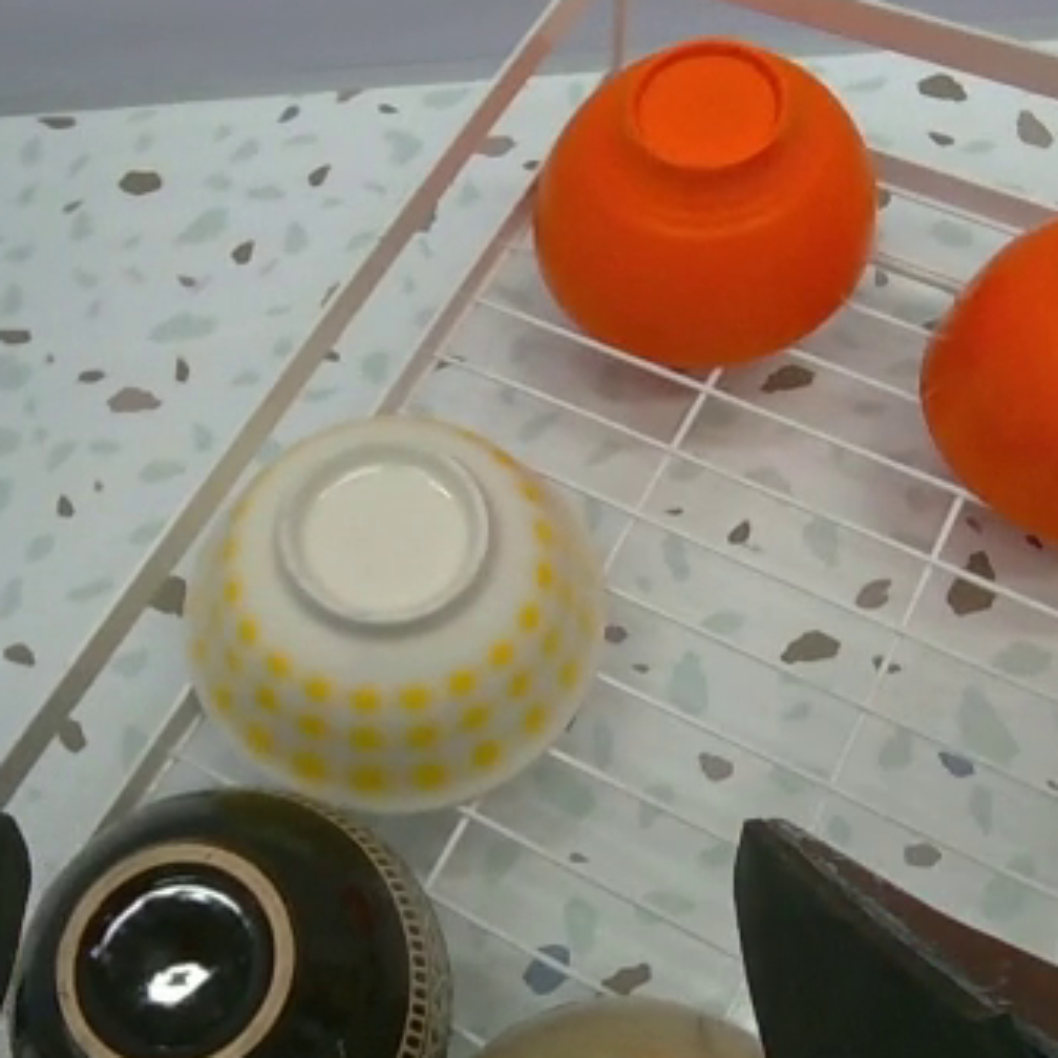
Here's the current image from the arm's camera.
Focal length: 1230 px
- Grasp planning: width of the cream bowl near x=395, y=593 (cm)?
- 11 cm
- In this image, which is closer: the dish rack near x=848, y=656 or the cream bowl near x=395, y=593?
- the cream bowl
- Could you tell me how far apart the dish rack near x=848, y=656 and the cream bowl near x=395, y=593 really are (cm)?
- 17 cm
